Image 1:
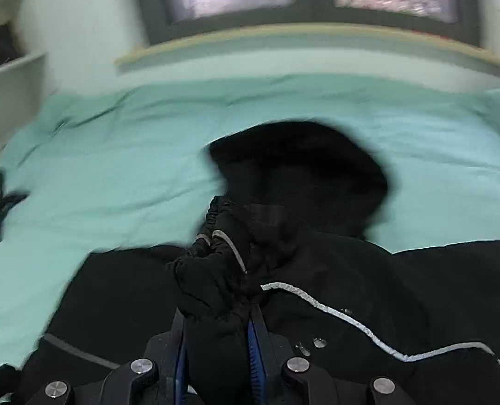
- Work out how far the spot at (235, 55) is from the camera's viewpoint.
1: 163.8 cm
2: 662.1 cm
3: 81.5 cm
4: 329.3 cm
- 3
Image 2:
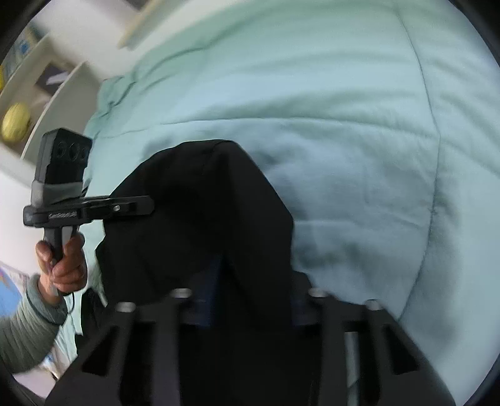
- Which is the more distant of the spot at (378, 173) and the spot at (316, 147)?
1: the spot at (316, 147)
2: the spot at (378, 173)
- 1
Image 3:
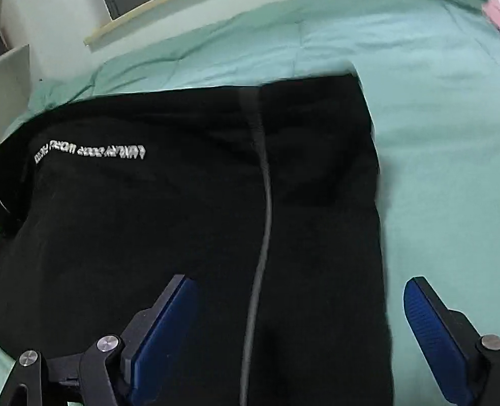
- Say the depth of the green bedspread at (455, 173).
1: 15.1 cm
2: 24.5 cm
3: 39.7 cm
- 2
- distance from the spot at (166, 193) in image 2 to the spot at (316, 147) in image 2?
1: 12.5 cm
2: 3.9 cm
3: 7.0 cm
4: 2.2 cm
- 1
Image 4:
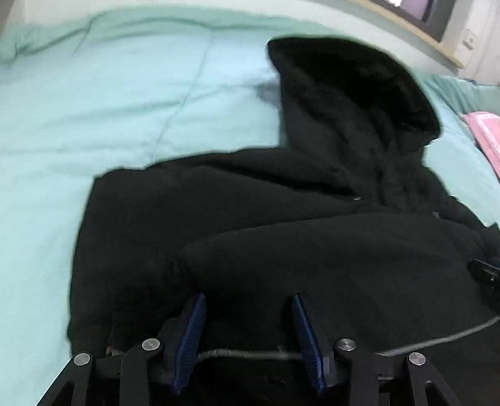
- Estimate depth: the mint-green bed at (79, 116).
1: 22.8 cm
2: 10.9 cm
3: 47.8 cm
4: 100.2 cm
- 1
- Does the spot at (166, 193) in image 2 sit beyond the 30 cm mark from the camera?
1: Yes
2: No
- 2
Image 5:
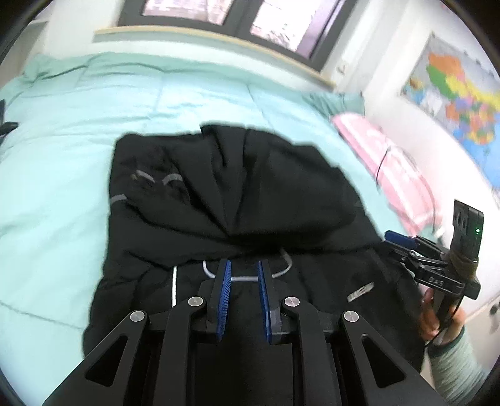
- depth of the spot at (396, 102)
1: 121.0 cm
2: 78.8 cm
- 2
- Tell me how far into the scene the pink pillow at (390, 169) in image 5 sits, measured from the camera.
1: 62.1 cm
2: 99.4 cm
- 1
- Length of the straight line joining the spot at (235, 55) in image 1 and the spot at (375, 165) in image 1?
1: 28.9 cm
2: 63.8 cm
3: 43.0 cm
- 2
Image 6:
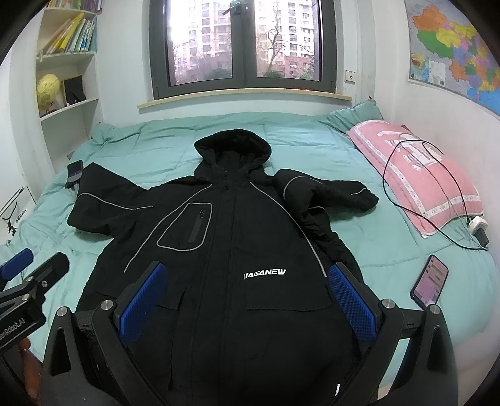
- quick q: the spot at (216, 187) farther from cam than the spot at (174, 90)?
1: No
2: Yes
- 1
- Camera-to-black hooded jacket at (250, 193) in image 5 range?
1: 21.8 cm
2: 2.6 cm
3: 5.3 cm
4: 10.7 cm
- 1
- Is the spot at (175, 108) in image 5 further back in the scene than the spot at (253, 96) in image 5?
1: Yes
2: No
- 2
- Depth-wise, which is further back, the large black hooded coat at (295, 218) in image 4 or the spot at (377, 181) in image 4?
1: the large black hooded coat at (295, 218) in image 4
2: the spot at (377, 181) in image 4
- 2
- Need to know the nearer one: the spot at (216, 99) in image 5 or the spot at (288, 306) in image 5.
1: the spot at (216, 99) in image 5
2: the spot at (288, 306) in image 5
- 2
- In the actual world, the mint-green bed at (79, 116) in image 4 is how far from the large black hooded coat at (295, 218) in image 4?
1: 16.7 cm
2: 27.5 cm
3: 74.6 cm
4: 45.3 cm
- 2
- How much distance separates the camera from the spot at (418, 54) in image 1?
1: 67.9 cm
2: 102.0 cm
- 1
